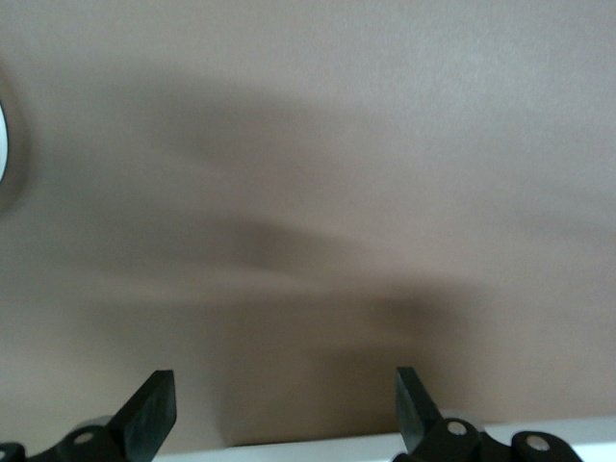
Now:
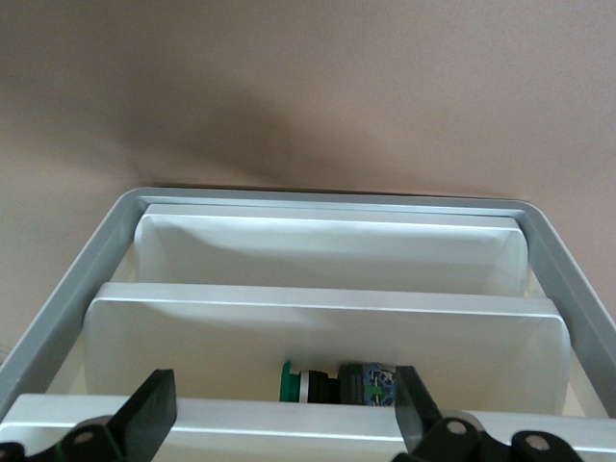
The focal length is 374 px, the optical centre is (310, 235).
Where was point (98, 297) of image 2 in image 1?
out of view
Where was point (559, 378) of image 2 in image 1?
out of view
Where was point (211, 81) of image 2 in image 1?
[278, 378]
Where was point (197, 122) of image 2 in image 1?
[269, 402]
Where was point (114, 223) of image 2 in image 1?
out of view
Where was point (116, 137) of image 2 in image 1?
[212, 415]
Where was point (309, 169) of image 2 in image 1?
[350, 423]
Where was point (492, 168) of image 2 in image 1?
[483, 408]
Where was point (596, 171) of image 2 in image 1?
[561, 402]
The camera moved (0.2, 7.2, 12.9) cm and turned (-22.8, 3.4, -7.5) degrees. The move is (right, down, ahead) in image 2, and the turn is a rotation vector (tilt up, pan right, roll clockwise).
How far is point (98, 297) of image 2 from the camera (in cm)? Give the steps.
In image 1: out of view, so can't triangulate
Depth by eye ≈ 20.0 cm
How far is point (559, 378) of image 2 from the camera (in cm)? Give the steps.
In image 1: out of view, so can't triangulate
Depth by eye ≈ 19.1 cm
